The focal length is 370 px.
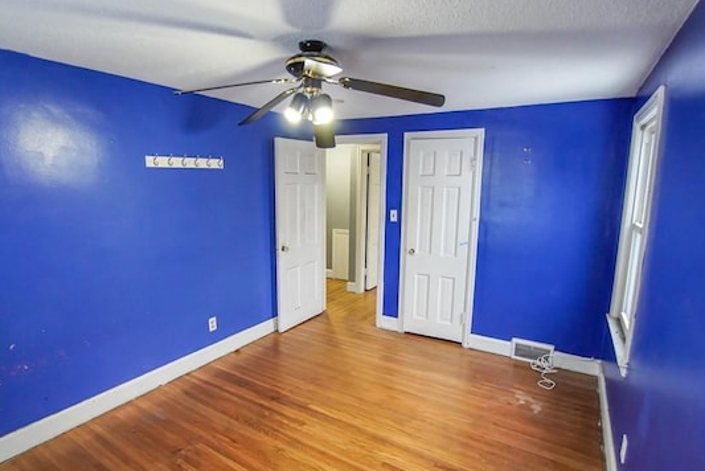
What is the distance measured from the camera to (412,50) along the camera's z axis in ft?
6.58

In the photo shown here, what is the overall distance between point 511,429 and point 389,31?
247cm

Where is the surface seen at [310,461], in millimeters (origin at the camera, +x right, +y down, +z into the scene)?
(-245, 1294, 2097)

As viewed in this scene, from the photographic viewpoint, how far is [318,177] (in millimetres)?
4198

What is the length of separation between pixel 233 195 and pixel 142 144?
902mm

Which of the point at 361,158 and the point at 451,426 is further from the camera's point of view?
the point at 361,158

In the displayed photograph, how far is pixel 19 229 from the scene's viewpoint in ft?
6.73

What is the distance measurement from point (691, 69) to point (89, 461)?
3413mm

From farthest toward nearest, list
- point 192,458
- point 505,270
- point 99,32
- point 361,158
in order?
point 361,158 → point 505,270 → point 192,458 → point 99,32

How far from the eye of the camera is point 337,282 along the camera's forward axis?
19.7 feet

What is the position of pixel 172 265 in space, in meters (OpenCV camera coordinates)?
(-1.43, 0.24, 2.92)

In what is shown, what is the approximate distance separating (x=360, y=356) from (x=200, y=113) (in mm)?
2523

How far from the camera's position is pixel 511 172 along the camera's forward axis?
3.36 metres

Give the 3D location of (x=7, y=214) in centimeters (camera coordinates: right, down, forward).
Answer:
(-190, -11, 201)

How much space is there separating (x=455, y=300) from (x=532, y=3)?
2720 mm

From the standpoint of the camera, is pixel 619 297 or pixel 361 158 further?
pixel 361 158

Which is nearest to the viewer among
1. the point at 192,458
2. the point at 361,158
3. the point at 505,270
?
the point at 192,458

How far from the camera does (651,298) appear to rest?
1608 mm

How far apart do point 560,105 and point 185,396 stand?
3719 millimetres

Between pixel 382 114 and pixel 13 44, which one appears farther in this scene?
pixel 382 114

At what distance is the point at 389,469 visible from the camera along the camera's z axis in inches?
80.7

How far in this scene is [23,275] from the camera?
2080mm

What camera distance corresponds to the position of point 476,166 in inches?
137
